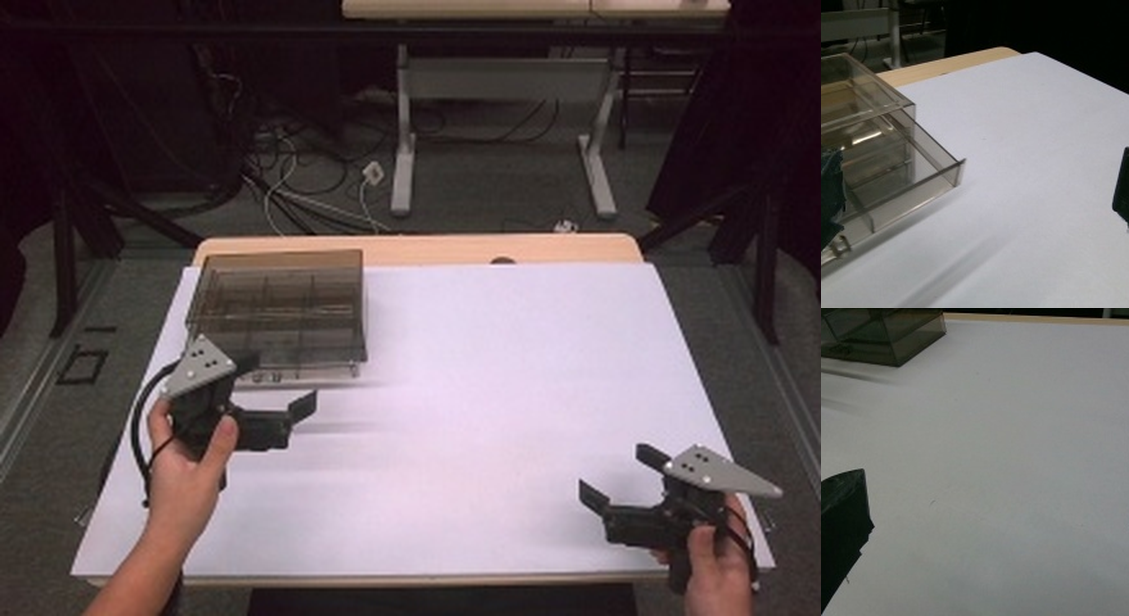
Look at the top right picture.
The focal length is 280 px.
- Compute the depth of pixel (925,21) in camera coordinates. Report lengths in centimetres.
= 221
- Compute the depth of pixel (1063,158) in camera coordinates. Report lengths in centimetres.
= 38
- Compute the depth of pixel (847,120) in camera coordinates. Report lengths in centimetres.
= 21
